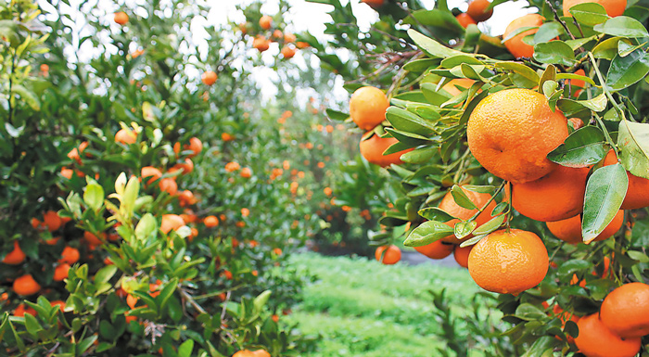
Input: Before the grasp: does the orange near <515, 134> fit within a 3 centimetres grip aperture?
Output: no
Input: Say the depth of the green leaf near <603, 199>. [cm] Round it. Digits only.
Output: 31
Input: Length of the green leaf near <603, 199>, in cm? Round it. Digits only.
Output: 6
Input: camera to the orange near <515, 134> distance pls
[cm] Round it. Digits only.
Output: 34
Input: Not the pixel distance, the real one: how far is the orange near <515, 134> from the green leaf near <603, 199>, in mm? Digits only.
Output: 71
